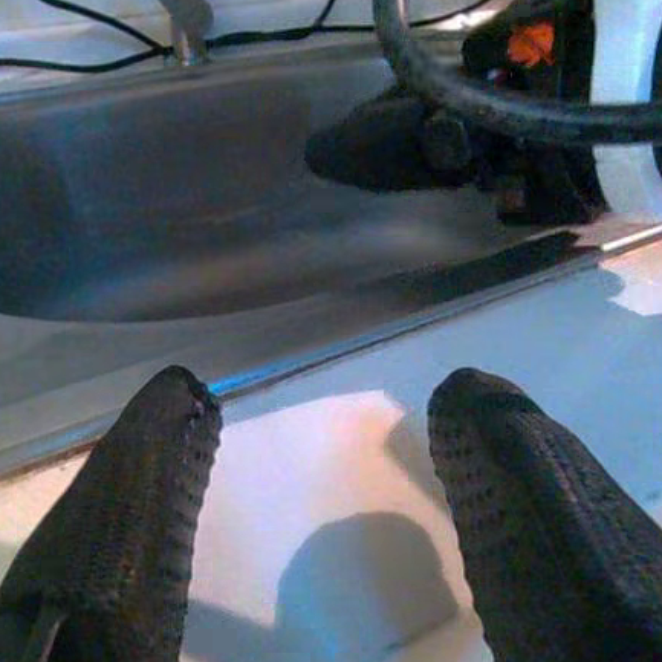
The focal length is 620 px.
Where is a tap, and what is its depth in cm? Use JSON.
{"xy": [191, 14], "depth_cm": 46.1}
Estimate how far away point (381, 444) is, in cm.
14.6
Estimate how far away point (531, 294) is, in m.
0.193
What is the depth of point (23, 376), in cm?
16.8
